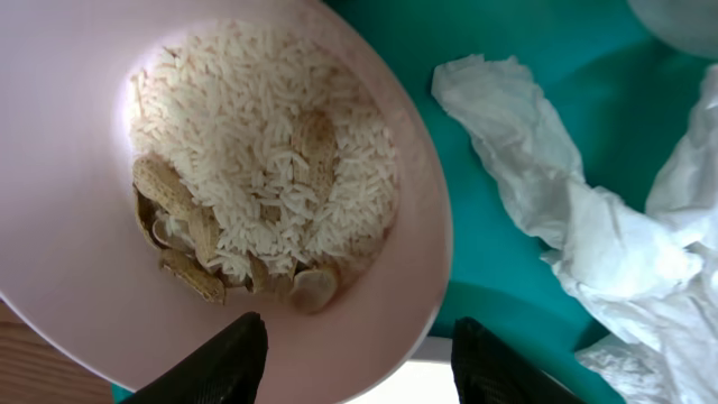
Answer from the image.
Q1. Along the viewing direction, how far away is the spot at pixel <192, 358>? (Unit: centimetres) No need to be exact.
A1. Its depth is about 7 centimeters.

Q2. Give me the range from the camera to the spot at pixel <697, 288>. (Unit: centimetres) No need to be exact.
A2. Estimated at 10 centimeters.

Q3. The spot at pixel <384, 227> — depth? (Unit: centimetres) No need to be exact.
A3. Looks like 12 centimeters.

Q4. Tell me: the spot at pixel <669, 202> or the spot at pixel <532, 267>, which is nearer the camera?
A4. The spot at pixel <669, 202> is nearer the lens.

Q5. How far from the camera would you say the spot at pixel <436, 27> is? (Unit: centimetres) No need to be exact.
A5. Maybe 10 centimeters.

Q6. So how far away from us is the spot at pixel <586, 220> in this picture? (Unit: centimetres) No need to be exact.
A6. Maybe 9 centimeters.

